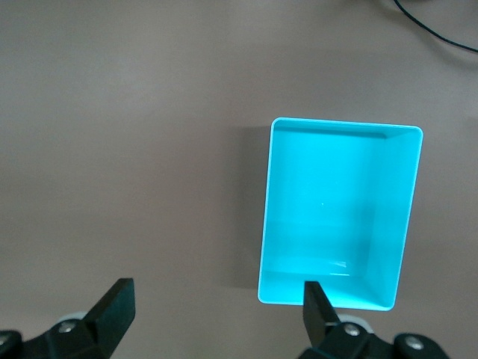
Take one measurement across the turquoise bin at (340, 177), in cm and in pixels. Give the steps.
Physical span ≈ 25.2 cm
Edge pixels: (265, 208), (408, 220)
Span in the image = √((408 - 265)² + (220 - 208)²) = 144 px
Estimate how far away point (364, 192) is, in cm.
57.0
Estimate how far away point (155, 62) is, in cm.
53.5
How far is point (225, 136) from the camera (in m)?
0.557
